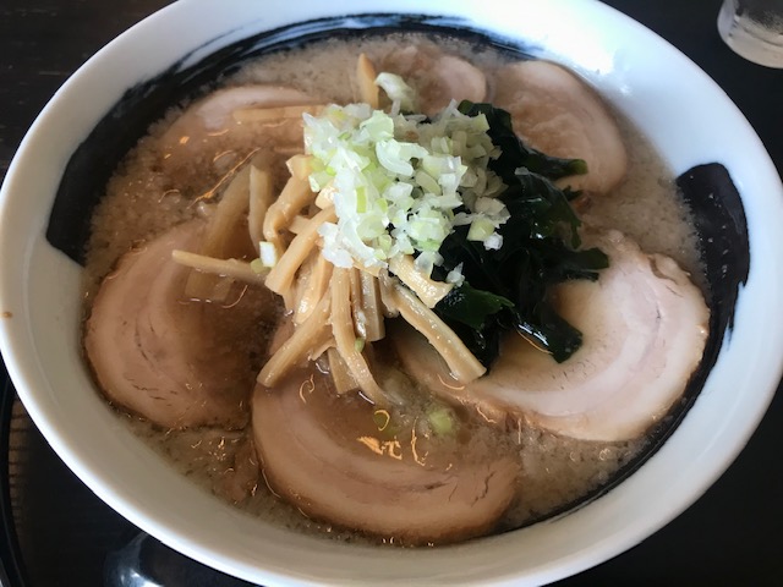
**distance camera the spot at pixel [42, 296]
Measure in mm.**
305

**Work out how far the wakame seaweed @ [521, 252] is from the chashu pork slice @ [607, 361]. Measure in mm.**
41

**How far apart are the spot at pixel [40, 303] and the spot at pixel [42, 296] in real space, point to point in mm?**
3

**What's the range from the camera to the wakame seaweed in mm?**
321

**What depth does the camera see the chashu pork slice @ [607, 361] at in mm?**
322

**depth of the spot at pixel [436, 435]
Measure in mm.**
311

